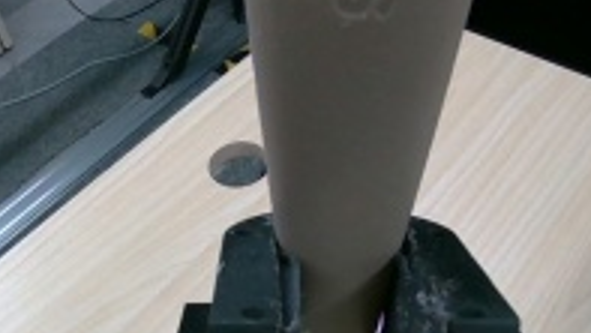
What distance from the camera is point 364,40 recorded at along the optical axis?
0.07 metres

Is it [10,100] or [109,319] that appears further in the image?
[10,100]

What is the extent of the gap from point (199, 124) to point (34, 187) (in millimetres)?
871

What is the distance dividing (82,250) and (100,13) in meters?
1.32

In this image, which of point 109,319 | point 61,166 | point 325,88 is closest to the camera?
point 325,88

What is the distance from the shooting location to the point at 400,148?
0.08m

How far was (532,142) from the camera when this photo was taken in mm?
526

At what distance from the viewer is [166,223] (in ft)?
1.60

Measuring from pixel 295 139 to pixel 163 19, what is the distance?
164.4 centimetres

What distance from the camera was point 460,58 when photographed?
0.60 metres

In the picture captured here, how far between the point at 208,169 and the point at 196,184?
1.8cm

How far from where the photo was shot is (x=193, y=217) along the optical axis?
0.49 meters

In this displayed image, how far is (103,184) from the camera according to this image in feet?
1.69

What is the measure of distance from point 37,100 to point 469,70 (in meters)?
1.15

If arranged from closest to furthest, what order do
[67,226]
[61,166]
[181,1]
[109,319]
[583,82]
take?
[109,319], [67,226], [583,82], [61,166], [181,1]

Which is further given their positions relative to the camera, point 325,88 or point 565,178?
point 565,178

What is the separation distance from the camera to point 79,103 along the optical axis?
1.46 m

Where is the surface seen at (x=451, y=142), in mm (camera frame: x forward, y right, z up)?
(532, 126, 19)

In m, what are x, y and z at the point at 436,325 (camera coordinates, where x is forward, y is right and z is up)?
(0.078, 0.017, -0.019)

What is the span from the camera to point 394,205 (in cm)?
8.7

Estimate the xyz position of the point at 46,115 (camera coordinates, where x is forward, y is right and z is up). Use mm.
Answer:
(1442, -551, 112)
